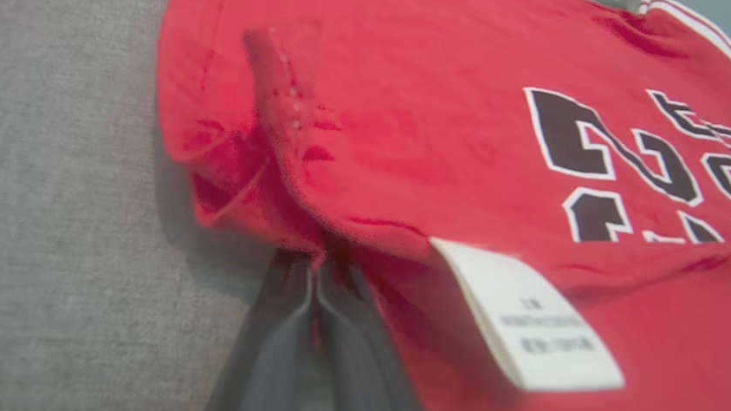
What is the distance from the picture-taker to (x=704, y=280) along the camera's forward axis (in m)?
0.155

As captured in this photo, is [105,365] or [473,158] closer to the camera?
[105,365]

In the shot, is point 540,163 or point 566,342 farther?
point 540,163

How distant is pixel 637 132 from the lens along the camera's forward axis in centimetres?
19.6

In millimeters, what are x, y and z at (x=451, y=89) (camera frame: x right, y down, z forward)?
(32, -43, 163)

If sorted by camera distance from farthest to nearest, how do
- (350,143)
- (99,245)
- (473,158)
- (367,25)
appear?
(367,25)
(473,158)
(350,143)
(99,245)

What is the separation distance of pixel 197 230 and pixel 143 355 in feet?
0.102

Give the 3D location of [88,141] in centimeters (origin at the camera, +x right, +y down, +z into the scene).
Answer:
(-7.4, -1.7, 10.7)

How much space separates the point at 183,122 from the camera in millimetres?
108

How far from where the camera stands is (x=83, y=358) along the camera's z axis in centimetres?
8.5

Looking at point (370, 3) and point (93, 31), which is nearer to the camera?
point (93, 31)

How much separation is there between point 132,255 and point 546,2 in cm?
24.4

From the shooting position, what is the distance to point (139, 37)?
0.131 meters

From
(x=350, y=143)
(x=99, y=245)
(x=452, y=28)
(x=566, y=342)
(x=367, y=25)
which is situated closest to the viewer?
(x=566, y=342)

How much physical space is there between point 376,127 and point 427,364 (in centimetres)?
6.9

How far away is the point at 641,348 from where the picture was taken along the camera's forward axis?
0.426ft

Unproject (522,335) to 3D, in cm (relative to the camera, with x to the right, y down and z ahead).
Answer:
(2.5, 2.1, 7.3)

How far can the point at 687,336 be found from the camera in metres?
0.139

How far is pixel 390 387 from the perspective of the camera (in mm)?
65

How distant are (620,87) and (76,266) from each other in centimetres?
23.4

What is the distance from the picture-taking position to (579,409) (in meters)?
0.114

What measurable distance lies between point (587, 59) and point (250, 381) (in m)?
0.223

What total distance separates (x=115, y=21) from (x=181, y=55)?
33mm
